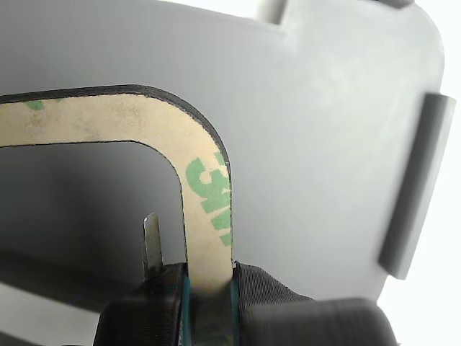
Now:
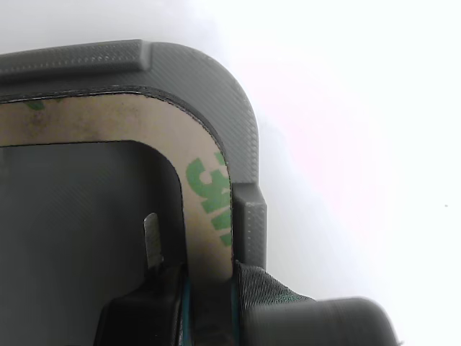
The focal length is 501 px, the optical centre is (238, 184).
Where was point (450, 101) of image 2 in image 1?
out of view
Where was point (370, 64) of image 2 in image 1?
out of view
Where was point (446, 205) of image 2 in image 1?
out of view
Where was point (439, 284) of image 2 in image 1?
out of view
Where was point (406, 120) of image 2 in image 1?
out of view
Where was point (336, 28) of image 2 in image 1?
out of view
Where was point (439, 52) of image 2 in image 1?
out of view
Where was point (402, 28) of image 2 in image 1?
out of view
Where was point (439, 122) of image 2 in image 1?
out of view
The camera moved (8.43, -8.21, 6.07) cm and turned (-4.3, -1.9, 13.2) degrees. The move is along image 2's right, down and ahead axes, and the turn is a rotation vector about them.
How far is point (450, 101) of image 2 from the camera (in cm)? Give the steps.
Match in image 1: out of view, so can't triangulate
Depth by eye: about 20.8 cm
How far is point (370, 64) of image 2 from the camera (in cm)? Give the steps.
Match in image 1: out of view, so can't triangulate
Depth by eye: about 20.3 cm
